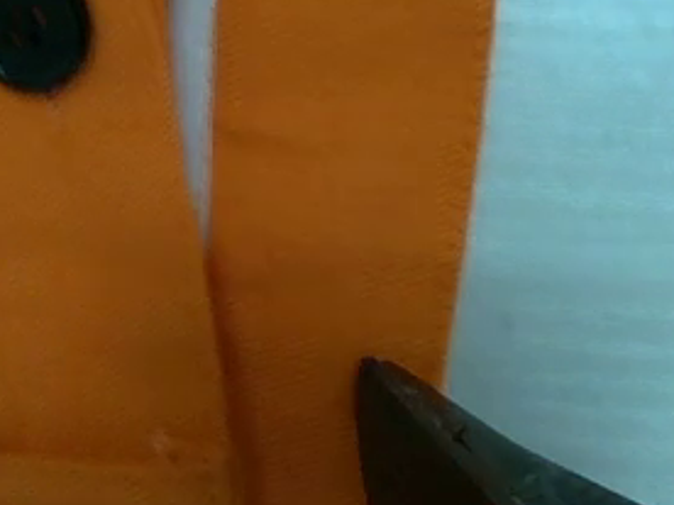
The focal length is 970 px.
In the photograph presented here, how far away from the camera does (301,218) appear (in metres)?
0.142

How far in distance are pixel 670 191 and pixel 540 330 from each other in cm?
2.7

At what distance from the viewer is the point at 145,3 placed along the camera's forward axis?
137mm

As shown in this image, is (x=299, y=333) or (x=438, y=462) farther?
(x=299, y=333)

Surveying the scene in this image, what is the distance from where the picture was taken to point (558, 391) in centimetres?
15.2

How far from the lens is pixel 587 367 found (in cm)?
15.1

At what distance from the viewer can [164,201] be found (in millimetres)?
141

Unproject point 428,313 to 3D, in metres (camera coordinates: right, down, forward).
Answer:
(0.013, 0.009, 0.146)

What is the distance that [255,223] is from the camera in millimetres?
142

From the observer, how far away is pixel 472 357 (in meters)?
0.153

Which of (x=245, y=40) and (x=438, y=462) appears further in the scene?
(x=245, y=40)

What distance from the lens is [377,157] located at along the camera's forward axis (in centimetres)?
14.2

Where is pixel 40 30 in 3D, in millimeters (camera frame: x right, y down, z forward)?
(-43, -33, 137)

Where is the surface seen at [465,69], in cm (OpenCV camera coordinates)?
(1.8, -2.6, 14.2)

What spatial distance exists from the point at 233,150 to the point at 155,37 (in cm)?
2.0

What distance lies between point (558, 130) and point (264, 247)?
0.152ft

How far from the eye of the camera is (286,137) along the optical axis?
141mm

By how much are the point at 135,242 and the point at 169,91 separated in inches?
0.90

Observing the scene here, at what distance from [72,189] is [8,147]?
1.2 cm

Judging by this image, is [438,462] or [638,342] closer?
[438,462]

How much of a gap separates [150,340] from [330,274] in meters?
0.029
